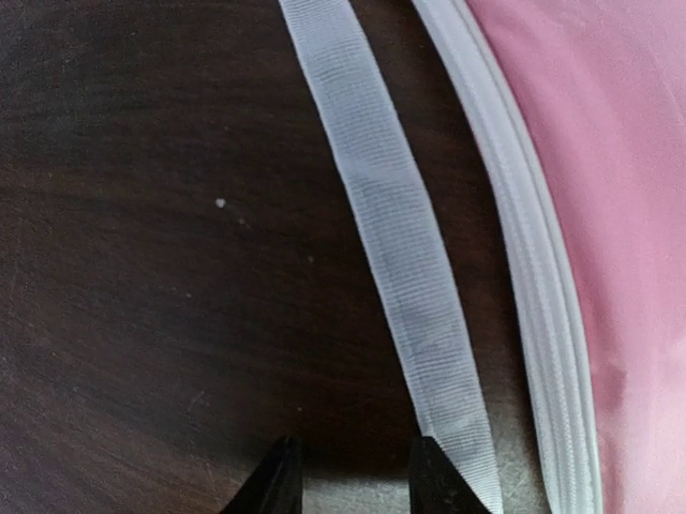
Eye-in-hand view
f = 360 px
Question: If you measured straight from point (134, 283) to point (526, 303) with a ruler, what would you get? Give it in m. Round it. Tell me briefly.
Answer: Straight line: 0.11 meters.

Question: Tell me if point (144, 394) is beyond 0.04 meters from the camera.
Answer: yes

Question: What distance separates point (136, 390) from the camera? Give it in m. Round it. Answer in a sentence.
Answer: That's 0.10 meters.

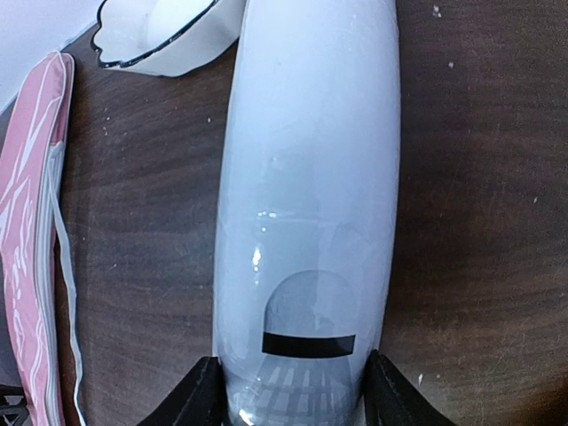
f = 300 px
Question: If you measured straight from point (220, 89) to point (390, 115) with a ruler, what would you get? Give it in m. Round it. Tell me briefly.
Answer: Straight line: 0.12 meters.

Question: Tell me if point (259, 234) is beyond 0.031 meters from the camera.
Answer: yes

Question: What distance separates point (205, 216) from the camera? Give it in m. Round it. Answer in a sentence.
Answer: That's 0.16 meters.

